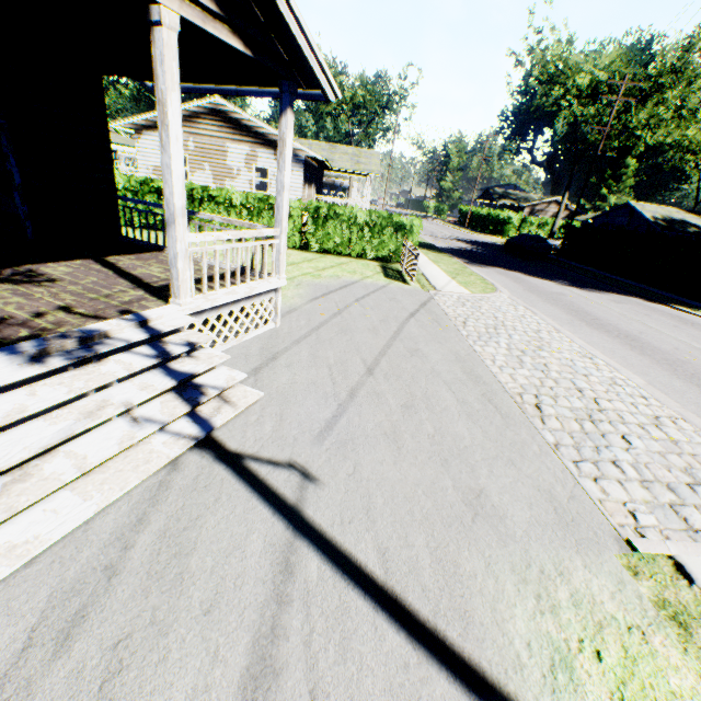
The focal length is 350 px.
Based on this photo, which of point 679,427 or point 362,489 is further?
point 679,427

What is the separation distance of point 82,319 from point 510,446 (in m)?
6.03

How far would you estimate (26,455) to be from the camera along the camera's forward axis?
9.74 feet

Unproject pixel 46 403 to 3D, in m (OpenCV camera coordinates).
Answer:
(-2.85, 0.50, 3.29)

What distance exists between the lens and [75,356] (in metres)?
3.72

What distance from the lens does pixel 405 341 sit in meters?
8.09

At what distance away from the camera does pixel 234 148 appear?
21453 millimetres

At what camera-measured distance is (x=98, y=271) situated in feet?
21.2

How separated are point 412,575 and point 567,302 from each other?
14490 mm

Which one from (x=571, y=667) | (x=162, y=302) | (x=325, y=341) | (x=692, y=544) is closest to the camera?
(x=571, y=667)

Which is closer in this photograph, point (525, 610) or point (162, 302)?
point (525, 610)

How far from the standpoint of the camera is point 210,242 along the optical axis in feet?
51.4

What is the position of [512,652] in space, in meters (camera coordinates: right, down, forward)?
(1.22, 2.28, 2.65)

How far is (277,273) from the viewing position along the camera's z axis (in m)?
7.31

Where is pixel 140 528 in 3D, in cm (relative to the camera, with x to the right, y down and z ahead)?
(-187, 159, 313)

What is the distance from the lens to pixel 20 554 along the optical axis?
8.60 feet

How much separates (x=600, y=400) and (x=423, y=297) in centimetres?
647

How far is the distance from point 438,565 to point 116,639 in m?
2.53

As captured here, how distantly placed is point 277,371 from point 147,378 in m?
2.14

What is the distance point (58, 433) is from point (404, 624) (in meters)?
3.44

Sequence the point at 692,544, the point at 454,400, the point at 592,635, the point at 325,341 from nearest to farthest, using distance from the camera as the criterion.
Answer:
the point at 592,635 < the point at 692,544 < the point at 454,400 < the point at 325,341

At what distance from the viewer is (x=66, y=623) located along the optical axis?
7.98ft

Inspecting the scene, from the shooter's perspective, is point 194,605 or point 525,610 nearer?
point 194,605
